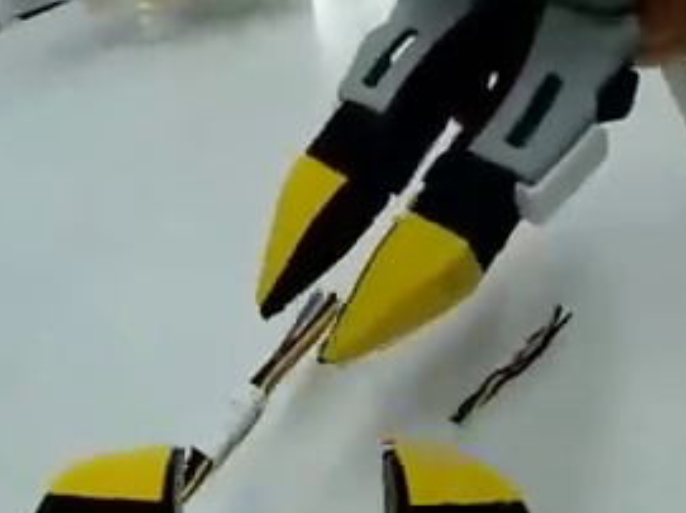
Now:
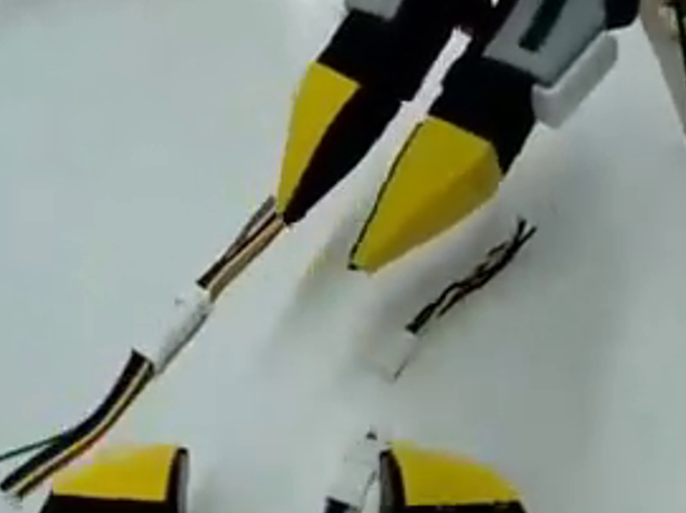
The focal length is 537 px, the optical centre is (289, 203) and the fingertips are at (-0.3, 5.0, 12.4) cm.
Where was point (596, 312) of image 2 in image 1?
[626, 388]
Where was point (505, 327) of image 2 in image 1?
[543, 407]
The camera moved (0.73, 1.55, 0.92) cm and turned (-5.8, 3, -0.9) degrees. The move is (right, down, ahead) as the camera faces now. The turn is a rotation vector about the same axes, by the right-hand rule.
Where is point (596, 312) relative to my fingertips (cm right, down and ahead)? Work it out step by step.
In image 1: (626, 388)
Lens distortion: too large to triangulate
Depth by eye ≈ 17.4 cm
Right of the camera ≈ 11.5 cm
Down from the camera ≈ 4.1 cm
Offset = (right, down, depth) - fingertips = (11.5, 4.1, 17.4) - (-0.3, 5.0, 12.4) = (11.8, -0.9, 5.0) cm
Between the fingers? no
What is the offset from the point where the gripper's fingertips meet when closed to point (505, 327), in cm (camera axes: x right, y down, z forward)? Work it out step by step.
In image 1: (543, 407)
Lens distortion: too large to triangulate
Depth by eye ≈ 17.5 cm
Right of the camera ≈ 7.6 cm
Down from the camera ≈ 4.4 cm
Offset = (right, down, depth) - fingertips = (7.6, 4.4, 17.5) - (-0.3, 5.0, 12.4) = (7.9, -0.6, 5.1) cm
Between the fingers? no
